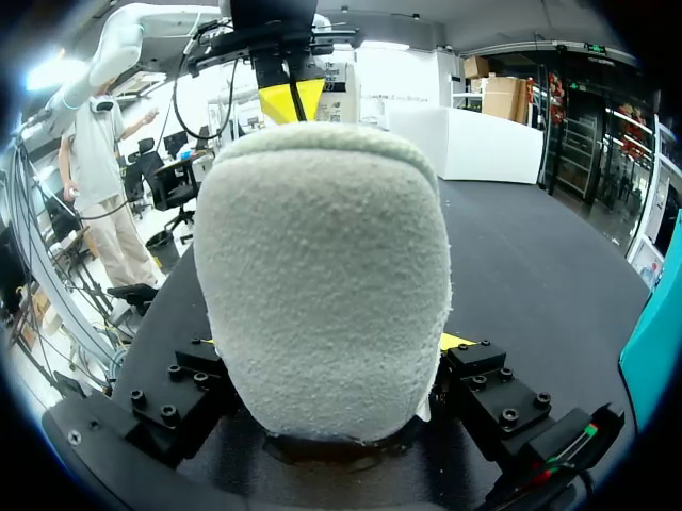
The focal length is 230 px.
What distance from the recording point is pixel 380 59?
307.2cm

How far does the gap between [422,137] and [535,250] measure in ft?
1.146

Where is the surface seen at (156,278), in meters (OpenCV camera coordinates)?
(-1.291, 0.188, 1.158)

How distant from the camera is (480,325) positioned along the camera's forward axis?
129 millimetres

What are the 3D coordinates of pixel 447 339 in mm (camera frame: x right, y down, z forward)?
(47, 39, 88)

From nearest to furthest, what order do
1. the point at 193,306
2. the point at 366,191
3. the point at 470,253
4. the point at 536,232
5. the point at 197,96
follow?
the point at 366,191 → the point at 193,306 → the point at 470,253 → the point at 536,232 → the point at 197,96

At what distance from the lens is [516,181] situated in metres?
0.393

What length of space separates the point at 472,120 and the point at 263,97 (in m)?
0.381

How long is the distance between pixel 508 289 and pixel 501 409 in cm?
14.8

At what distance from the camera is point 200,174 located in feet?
6.803

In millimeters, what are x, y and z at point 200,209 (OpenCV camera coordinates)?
(-34, -10, 46)

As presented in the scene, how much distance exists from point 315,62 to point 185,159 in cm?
181.2

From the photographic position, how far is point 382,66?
10.397 ft

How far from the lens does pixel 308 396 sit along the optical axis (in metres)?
0.050

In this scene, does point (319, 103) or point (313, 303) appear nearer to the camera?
point (313, 303)

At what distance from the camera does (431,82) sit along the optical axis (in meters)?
3.386

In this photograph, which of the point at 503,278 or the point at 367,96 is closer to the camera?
the point at 503,278

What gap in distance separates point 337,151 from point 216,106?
2063 millimetres

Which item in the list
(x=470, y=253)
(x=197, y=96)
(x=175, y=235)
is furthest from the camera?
(x=197, y=96)

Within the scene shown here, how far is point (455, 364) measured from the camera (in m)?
0.067

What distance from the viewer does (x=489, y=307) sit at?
0.460 feet

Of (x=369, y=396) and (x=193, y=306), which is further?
(x=193, y=306)

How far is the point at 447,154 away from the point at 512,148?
178 millimetres
